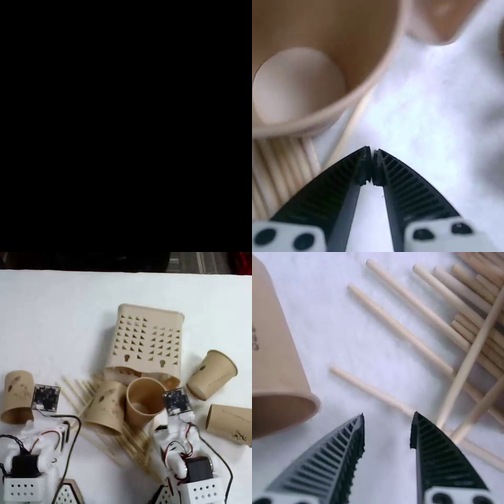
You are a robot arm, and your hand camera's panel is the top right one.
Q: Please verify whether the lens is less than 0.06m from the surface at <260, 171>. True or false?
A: False
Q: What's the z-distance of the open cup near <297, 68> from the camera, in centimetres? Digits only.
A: 14.5
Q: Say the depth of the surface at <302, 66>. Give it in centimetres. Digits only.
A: 14.5
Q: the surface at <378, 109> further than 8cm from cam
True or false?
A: True
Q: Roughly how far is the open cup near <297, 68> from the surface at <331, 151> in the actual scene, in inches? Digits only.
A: 2.1
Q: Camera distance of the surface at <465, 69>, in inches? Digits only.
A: 5.9
